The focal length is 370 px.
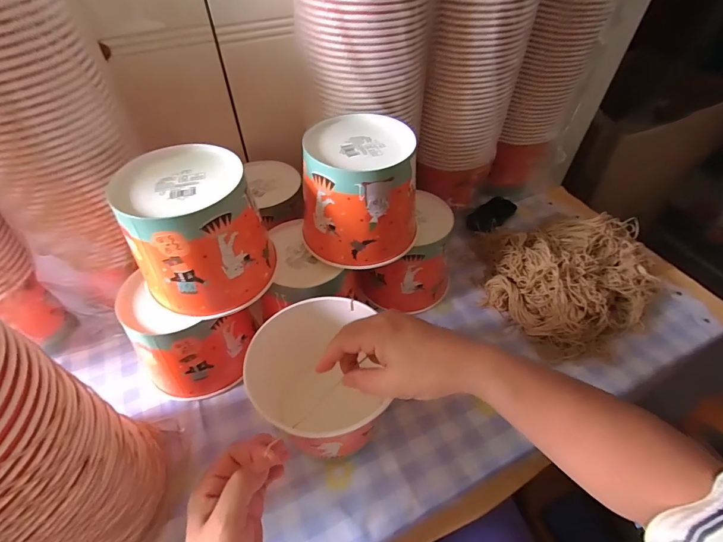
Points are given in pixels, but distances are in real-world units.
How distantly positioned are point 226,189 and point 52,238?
0.23m

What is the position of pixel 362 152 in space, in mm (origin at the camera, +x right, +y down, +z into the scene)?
(1, -138, 434)

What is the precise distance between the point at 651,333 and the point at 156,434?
715 millimetres

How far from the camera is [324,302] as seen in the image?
0.45m

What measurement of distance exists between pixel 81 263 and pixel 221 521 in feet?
1.18

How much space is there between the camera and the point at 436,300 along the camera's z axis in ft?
1.99

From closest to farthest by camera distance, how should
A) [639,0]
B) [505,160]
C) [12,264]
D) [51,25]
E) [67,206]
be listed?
1. [51,25]
2. [67,206]
3. [12,264]
4. [505,160]
5. [639,0]

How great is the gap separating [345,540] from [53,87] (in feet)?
1.75

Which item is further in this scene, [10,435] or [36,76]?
[36,76]

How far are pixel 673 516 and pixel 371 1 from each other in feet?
1.74

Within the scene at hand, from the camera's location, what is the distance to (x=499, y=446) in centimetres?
46.5

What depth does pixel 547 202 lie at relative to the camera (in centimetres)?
78.9

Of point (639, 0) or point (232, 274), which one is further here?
point (639, 0)

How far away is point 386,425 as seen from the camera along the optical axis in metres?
0.48

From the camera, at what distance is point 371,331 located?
298 mm

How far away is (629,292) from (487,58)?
406mm

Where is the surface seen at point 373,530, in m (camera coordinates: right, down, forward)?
(0.013, 0.281, 0.404)

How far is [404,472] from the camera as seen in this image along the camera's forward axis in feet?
1.45

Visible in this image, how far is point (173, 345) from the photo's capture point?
0.43 m

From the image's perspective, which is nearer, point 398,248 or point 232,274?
point 232,274

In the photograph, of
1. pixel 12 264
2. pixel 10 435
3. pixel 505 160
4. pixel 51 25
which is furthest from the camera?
pixel 505 160

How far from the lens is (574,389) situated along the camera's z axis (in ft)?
0.97

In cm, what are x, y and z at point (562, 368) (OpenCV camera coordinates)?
(28.9, 14.1, 53.7)
